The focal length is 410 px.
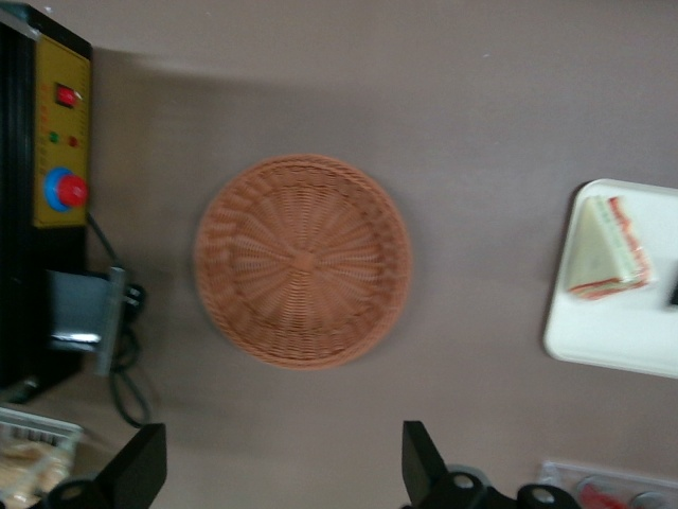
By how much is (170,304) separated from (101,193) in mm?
193

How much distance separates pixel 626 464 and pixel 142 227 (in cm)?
82.0

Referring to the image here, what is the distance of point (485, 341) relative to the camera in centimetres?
61.4

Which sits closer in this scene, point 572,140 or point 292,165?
point 292,165

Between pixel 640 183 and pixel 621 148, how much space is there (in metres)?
0.057

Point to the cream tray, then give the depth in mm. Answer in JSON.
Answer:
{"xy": [624, 339], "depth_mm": 603}

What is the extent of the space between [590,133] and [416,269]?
0.306 meters

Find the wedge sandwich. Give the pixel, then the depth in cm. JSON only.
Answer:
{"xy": [607, 249], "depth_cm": 52.5}

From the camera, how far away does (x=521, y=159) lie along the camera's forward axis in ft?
1.895

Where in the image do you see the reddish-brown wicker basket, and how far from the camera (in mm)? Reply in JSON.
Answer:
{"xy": [302, 276], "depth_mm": 597}

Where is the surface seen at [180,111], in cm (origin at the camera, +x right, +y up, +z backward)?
(-23.2, 21.2, -58.7)

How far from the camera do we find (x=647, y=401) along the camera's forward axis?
24.20 inches

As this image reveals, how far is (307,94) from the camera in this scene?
0.577 m

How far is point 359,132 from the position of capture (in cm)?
58.0

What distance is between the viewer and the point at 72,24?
579 mm

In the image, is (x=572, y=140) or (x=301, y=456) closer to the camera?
(x=572, y=140)

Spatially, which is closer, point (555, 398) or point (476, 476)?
point (476, 476)

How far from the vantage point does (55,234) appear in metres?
0.542

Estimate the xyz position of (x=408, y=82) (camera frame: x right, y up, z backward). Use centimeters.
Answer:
(9.2, 24.7, -56.9)

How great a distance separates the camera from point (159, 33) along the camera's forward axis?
575mm
